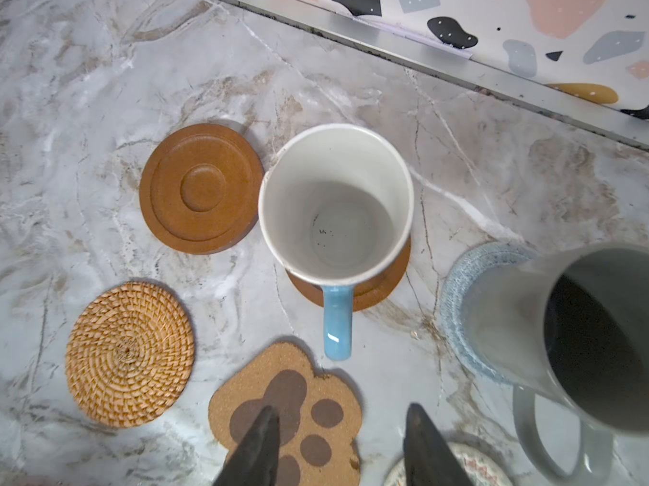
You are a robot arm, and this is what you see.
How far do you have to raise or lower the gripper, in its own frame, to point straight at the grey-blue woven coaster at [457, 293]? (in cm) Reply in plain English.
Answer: The up/down offset of the grey-blue woven coaster at [457, 293] from the tool axis, in gripper coordinates, is 6.5 centimeters down.
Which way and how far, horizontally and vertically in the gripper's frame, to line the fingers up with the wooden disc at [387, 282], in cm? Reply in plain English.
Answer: The sideways and vertical offset from the gripper's axis to the wooden disc at [387, 282] is 3.5 centimeters right and 5.7 centimeters down.
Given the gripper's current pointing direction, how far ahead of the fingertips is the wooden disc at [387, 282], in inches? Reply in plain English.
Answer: The remaining forward travel before the fingers are even with the wooden disc at [387, 282] is 6.1 inches.
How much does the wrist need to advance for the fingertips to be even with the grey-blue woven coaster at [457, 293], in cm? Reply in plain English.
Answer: Along the gripper's pointing direction, the grey-blue woven coaster at [457, 293] lies ahead of the fingertips by 15.3 centimeters.
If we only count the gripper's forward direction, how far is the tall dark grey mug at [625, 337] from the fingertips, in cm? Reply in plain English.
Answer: Depth-wise, along the approach, the tall dark grey mug at [625, 337] lies in front of the fingers by 7.4 centimeters.
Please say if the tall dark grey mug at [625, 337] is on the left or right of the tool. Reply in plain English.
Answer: The side of the gripper that the tall dark grey mug at [625, 337] is on is the right.
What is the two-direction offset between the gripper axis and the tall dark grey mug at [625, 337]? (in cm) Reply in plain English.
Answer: To center the tall dark grey mug at [625, 337] on the tool axis, the gripper moves 15.4 centimeters right and 3.6 centimeters down.
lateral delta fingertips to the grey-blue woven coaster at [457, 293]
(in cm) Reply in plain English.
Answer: Taken left-right from the claw, the grey-blue woven coaster at [457, 293] is located 9.1 centimeters right.
